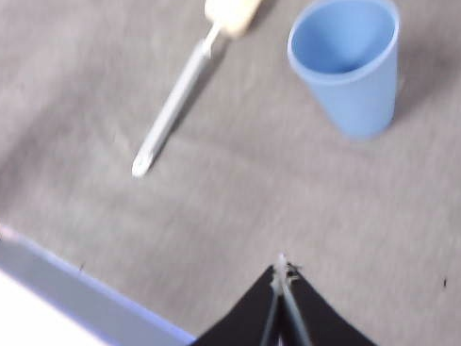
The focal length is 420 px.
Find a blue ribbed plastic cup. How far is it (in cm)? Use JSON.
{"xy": [342, 46], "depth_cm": 37.0}
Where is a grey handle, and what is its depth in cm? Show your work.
Location: (166, 119)
Opposite edges: (135, 176), (207, 44)
Size in pixels = √((207 - 135)² + (176 - 44)²) = 150 px
Real size ≈ 17.3 cm
Depth = focal length × real size / size in pixels = 420 × 17.3 / 150 = 48.4 cm
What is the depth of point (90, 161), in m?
0.500
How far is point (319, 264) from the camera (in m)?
0.365
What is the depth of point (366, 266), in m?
0.353
